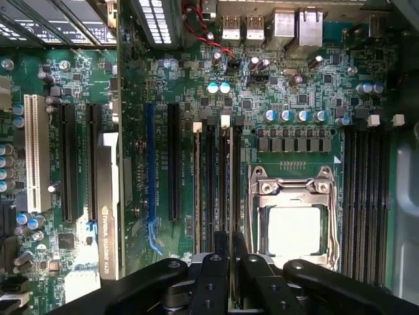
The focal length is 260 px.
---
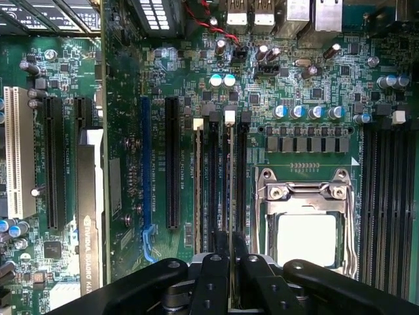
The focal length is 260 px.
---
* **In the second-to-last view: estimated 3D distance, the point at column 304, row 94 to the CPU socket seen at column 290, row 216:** 9.9 centimeters
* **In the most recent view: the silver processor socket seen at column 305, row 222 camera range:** 18.3 centimeters
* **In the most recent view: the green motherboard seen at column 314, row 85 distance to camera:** 18.5 centimeters
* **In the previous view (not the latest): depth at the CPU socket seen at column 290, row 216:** 20.5 centimeters
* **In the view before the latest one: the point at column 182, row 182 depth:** 20.7 centimeters
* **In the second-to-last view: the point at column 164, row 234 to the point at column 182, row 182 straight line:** 4.5 centimeters
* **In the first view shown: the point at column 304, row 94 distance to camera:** 20.8 centimeters
